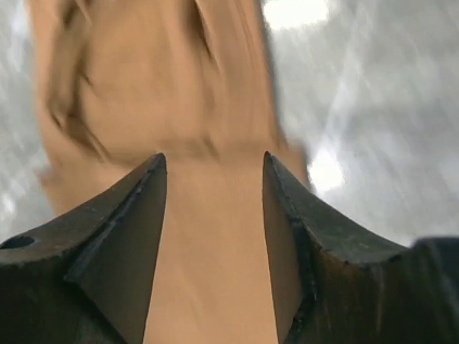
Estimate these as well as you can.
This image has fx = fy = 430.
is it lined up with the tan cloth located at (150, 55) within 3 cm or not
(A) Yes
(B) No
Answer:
(B)
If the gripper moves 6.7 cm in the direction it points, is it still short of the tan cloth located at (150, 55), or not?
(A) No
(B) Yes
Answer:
(B)
